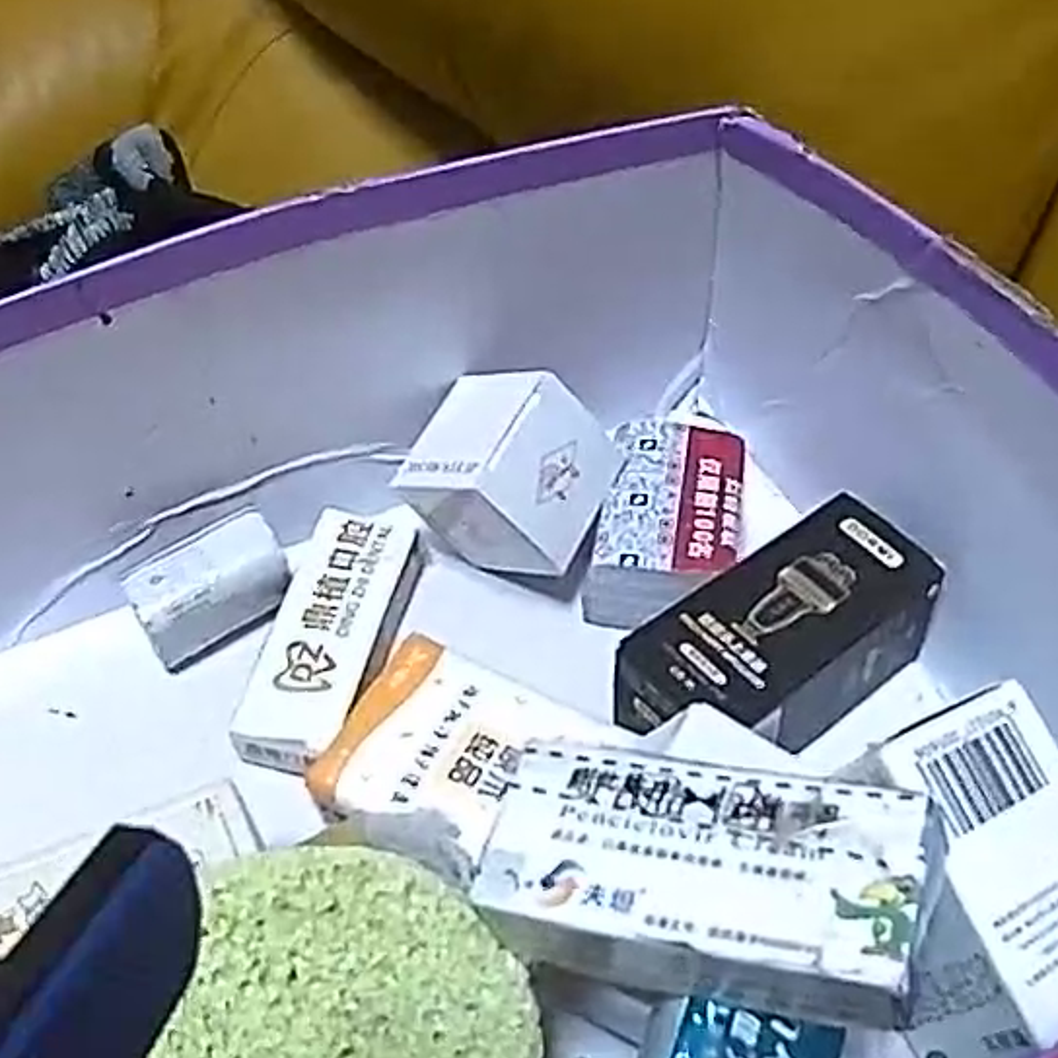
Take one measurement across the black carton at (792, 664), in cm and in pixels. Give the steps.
Real size ≈ 4.6 cm
Edge pixels: (729, 571), (832, 722)
Apparent size = √((832 - 729)² + (722 - 571)²) = 183 px
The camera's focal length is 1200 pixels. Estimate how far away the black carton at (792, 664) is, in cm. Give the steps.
Depth = focal length × real size / apparent size = 1200 × 4.6 / 183 = 30.2 cm
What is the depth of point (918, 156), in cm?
31.1
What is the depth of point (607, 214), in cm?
32.0
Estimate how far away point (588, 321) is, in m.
0.346
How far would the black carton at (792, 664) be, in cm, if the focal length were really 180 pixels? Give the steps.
Depth = focal length × real size / apparent size = 180 × 4.6 / 183 = 4.5 cm
